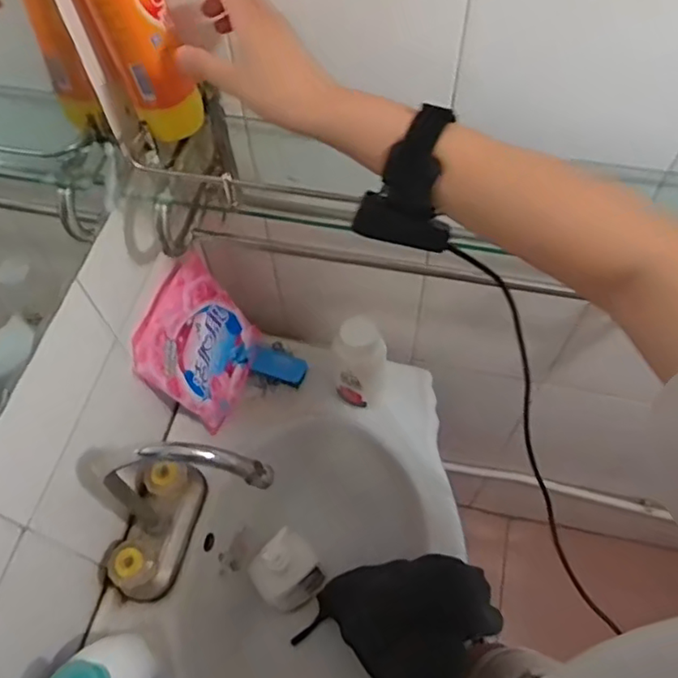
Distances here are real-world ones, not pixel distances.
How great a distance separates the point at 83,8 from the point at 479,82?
12.75 inches

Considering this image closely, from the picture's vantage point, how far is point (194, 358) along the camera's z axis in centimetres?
77.4

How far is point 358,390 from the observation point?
0.793 m

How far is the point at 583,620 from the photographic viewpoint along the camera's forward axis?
1550 mm

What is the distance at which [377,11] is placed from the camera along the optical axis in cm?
49.5

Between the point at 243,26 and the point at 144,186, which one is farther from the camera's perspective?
the point at 144,186

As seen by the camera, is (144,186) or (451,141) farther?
(144,186)

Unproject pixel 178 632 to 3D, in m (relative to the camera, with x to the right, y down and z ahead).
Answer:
(-0.191, 0.347, 0.722)

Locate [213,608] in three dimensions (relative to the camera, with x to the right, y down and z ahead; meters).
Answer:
(-0.159, 0.342, 0.774)

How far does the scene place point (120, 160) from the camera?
21.71 inches

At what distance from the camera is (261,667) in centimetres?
76.9

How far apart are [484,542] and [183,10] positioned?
152.7 cm

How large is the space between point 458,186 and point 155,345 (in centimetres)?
45.5

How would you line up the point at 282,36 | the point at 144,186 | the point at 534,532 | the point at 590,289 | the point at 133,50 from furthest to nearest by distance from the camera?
1. the point at 534,532
2. the point at 144,186
3. the point at 133,50
4. the point at 282,36
5. the point at 590,289

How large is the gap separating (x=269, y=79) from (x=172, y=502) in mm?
522

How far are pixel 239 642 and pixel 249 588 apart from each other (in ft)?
0.239

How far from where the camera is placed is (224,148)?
2.138 ft

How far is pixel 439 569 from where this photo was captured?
0.747 meters

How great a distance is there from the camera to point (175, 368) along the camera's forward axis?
29.23 inches

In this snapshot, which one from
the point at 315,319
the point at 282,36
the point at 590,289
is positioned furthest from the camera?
the point at 315,319

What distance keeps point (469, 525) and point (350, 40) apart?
1.434 meters

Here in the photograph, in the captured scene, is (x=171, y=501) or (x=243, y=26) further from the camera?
(x=171, y=501)

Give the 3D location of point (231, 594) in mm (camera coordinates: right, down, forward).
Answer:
(-141, 335, 801)
